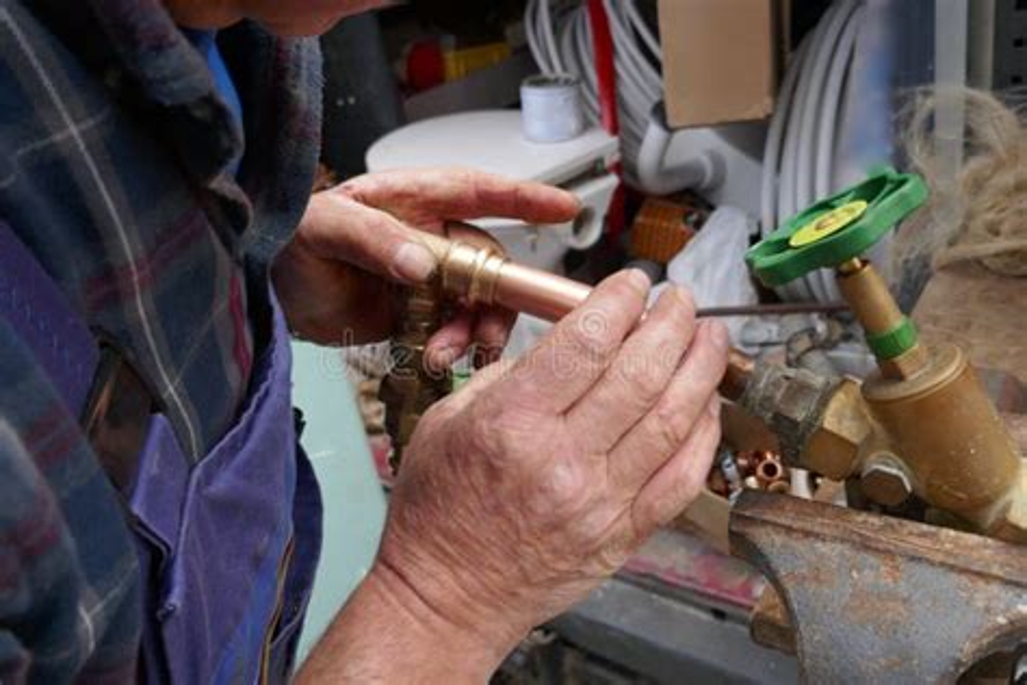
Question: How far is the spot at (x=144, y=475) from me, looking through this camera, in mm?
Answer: Approx. 589 mm

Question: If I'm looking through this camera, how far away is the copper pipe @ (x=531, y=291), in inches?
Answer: Approx. 29.1 in

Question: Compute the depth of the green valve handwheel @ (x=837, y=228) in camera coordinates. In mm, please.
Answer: Approx. 602 mm

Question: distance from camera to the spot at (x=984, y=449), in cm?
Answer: Approx. 63.2 cm

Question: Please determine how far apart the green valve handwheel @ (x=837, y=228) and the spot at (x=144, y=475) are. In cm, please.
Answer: Approx. 28.1 cm

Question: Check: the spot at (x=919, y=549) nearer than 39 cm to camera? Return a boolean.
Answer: False

